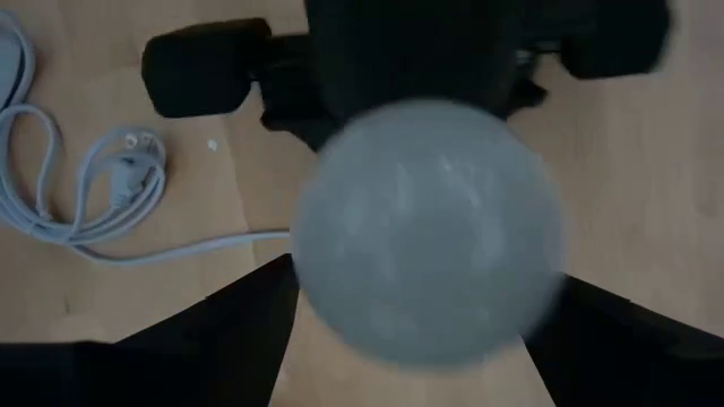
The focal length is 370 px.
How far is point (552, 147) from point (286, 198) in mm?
156

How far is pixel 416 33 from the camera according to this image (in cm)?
7.3

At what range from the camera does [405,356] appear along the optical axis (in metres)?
0.079

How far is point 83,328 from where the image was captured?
26.5 centimetres

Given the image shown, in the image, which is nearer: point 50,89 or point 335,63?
point 335,63

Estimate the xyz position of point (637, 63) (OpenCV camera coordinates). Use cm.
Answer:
(9.9, -5.1, 13.2)

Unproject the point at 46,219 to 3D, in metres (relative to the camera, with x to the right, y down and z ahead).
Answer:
(-0.215, 0.009, 0.247)

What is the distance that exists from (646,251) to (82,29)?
358 millimetres

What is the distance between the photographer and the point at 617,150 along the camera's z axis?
0.200 meters

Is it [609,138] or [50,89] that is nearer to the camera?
[609,138]

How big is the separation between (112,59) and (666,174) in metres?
0.328

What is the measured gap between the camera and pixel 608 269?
212 millimetres

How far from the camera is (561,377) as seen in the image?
0.261ft

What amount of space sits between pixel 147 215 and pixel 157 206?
10mm

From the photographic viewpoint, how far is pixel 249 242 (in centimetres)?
23.6

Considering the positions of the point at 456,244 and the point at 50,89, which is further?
the point at 50,89

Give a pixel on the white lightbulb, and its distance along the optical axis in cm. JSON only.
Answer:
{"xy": [428, 231], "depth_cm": 7.4}

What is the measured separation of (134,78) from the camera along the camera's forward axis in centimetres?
22.4
